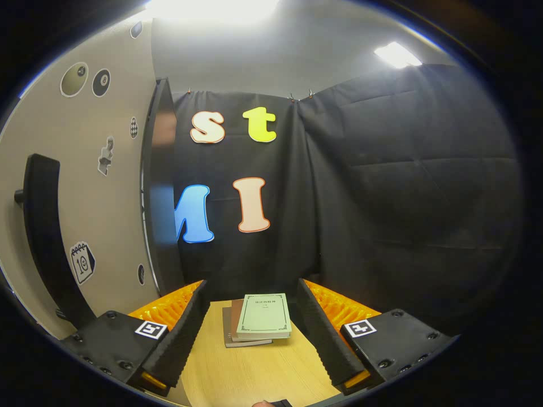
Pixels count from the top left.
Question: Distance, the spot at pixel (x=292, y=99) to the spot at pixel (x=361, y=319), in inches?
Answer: Approximately 48.7 inches.

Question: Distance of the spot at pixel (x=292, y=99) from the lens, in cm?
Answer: It's about 98.4 centimeters away.

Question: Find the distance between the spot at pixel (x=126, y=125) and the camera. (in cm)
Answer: Close to 20.3 centimeters.

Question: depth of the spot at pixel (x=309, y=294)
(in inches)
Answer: Roughly 4.6 inches.

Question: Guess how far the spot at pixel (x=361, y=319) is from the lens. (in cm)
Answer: Roughly 7.6 centimeters.

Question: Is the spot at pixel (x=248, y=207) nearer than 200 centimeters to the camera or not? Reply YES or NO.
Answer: YES

